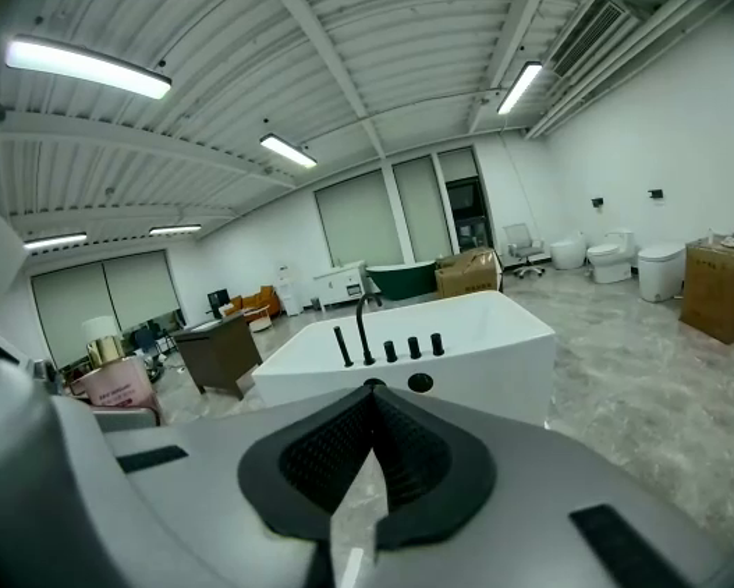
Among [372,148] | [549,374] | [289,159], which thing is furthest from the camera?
[372,148]

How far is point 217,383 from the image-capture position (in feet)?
5.97

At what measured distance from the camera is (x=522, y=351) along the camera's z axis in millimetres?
706

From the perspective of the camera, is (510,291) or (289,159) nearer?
(510,291)

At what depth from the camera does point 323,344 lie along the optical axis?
153.4 cm

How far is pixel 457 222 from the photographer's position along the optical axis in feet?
12.83

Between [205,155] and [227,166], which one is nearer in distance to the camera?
[205,155]

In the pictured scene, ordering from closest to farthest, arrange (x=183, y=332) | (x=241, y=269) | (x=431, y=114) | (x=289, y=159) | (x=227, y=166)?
(x=183, y=332) → (x=227, y=166) → (x=431, y=114) → (x=289, y=159) → (x=241, y=269)

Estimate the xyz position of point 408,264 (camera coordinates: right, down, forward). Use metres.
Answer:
(0.818, -0.588, 4.052)

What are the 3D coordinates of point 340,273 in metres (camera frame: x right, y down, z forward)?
(-0.509, -0.387, 4.027)

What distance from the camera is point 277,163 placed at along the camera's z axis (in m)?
3.17

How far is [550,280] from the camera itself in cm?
253.6

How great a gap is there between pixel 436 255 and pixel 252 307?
4460 millimetres

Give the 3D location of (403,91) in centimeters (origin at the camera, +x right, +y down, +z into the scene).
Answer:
(42.4, -254.5, 199.0)

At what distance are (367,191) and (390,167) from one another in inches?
27.06

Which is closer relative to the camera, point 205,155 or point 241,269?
point 205,155

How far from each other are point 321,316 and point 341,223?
6.674 feet

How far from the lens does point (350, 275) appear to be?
398.9 cm

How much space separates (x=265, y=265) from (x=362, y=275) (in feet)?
8.59

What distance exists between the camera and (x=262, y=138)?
1.93 metres

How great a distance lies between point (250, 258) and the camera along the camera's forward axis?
502.7cm

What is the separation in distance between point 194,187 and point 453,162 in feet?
15.87

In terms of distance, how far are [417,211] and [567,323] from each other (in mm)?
3349
